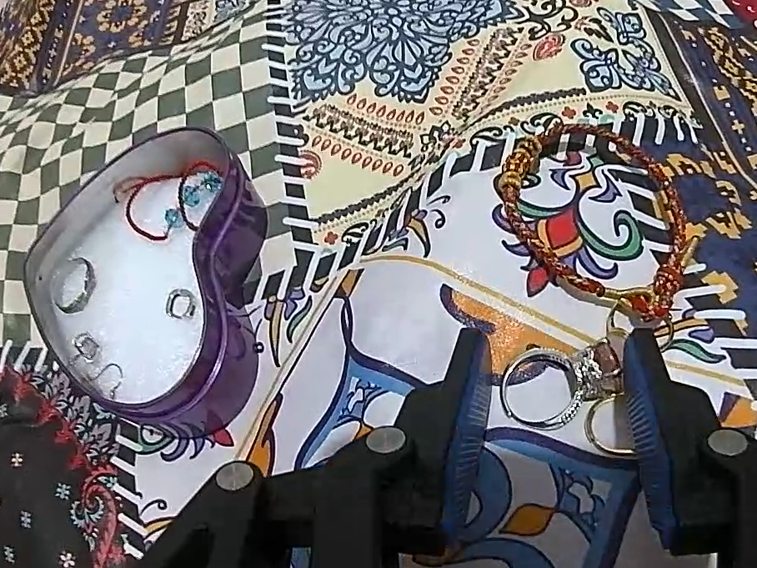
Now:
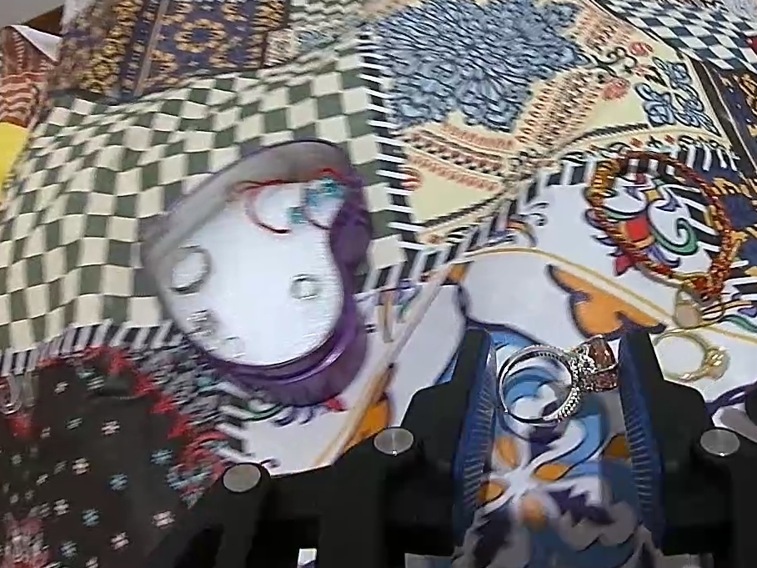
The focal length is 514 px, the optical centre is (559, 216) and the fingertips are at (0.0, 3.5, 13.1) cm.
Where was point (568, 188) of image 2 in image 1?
[478, 176]
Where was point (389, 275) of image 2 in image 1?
[280, 282]
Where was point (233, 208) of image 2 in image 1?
[117, 211]
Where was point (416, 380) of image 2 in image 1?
[301, 416]
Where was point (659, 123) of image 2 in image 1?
[600, 86]
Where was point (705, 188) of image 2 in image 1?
[654, 170]
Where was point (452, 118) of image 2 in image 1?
[360, 89]
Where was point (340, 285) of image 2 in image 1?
[214, 302]
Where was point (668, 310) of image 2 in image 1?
[598, 338]
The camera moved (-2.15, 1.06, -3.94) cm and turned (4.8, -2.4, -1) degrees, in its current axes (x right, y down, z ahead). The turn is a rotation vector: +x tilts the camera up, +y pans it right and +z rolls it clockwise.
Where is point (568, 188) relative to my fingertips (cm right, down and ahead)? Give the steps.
Same point in image 1: (478, 176)
Lens distortion: small
Without the rotation = (478, 176) rotated by (-4.8, 2.4, 1) degrees = (500, 218)
Shift in x = 500 - 568 = -68 px
Pixels from centre = 500 - 559 = -59 px
Depth = (focal length * move right - pixels from centre * move ahead) / shift = (514 * (-2.15) - (-59) * (-3.94)) / (-68) = (-1105.1 - 232.46) / (-68) = -1337.56 / (-68) = 19.7 cm
Right of the camera = (x - centre x) * depth / focal length = (568 - 559) * 19.7 / 514 = 0.3 cm
Down from the camera = (y - centre y) * depth / focal length = (188 - 216) * 19.7 / 514 = -1.1 cm
Offset = (right, down, depth) - fingertips = (0.3, -1.1, 19.7) - (0.0, 3.5, 13.1) = (0.3, -4.6, 6.6) cm
Between the fingers? no
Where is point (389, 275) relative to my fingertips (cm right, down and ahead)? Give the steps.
Same point in image 1: (280, 282)
Lens distortion: too large to triangulate
Depth ~ 19.7 cm
Right of the camera ~ -6.8 cm
Down from the camera ~ 2.4 cm
Offset = (right, down, depth) - fingertips = (-6.8, 2.4, 19.7) - (0.0, 3.5, 13.1) = (-6.8, -1.1, 6.6) cm
Between the fingers? no
